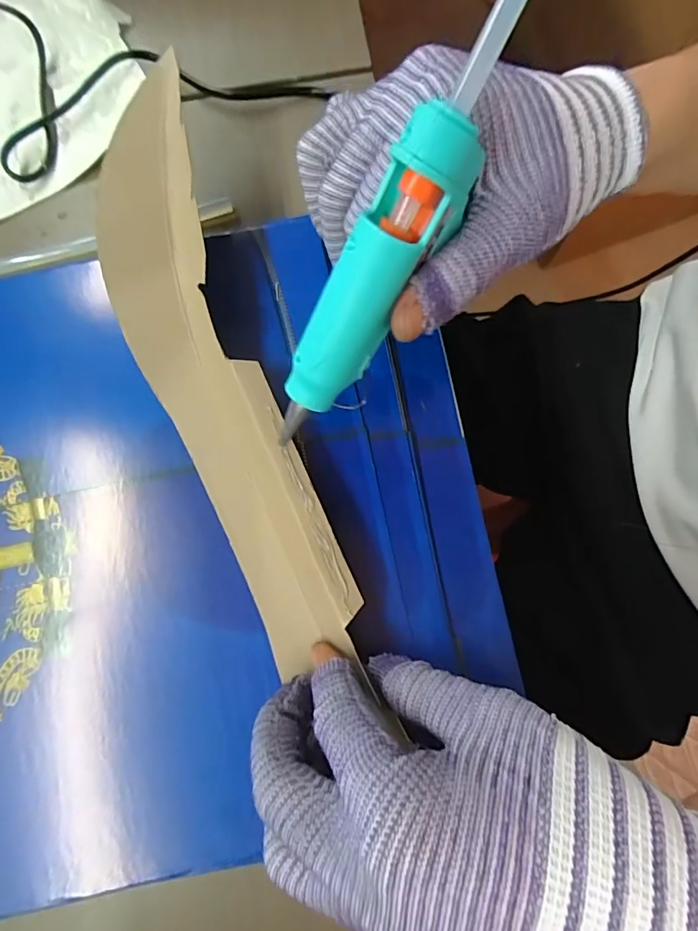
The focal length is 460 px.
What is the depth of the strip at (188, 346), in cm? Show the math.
Endpoints: (147, 71), (351, 657)
Real size ~ 28.8 cm
Size in the image = sqrt((351 - 147)**2 + (657 - 71)**2) = 620 px
Depth = focal length * real size / size in the image = 460 * 28.8 / 620 = 21.4 cm
